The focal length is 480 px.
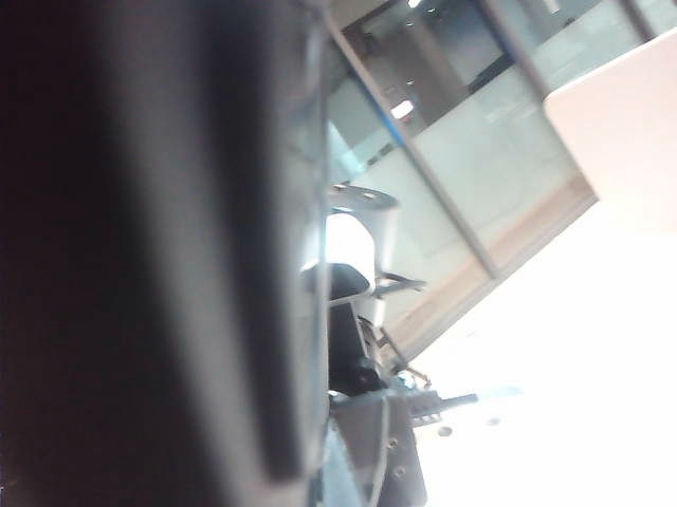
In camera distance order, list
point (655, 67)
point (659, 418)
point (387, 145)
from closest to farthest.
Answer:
point (659, 418) < point (655, 67) < point (387, 145)

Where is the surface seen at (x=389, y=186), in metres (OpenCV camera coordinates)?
(0.301, -0.437, 3.192)

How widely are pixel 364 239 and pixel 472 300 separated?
3145 millimetres

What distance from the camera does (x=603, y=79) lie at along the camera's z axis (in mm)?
781

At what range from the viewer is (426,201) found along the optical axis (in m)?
3.230

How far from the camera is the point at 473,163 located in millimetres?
3259

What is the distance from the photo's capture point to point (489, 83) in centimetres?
324.2

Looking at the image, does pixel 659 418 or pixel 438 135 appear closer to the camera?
pixel 659 418

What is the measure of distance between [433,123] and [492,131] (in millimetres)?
411

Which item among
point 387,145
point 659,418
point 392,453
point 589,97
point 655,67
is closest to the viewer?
point 392,453

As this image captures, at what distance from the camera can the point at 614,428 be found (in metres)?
0.588

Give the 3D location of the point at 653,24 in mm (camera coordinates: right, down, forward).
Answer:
(2133, -1572, 3314)

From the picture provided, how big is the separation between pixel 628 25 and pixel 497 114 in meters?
1.124

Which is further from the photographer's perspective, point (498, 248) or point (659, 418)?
point (498, 248)

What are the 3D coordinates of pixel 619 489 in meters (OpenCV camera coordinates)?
(0.291, 0.252, 0.510)

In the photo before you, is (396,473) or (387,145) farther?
(387,145)

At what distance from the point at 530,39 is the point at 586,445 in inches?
129.03

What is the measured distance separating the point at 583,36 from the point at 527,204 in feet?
3.946

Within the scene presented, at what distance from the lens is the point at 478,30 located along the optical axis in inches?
126.63

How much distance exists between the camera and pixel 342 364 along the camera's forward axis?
0.223m

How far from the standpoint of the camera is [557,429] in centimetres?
64.9

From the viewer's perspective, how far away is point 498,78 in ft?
10.651

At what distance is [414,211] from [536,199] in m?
0.858
